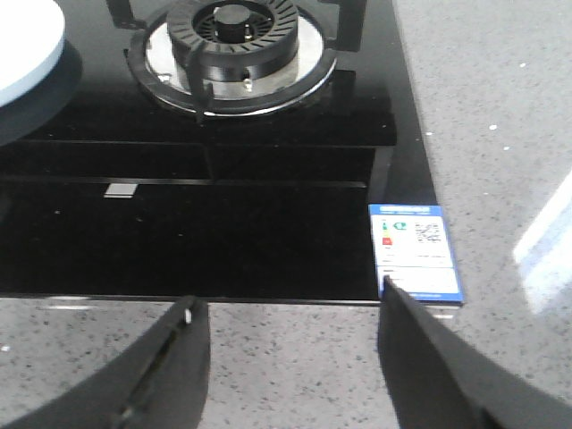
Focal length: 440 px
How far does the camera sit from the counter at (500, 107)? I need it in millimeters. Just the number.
352
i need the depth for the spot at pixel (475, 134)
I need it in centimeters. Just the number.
33.3
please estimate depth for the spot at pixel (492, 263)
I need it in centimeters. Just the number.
26.7
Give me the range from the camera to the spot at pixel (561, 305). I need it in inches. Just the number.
9.9
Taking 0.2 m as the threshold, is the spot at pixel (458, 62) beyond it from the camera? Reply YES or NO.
YES
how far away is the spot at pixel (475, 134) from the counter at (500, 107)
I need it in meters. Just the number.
0.041
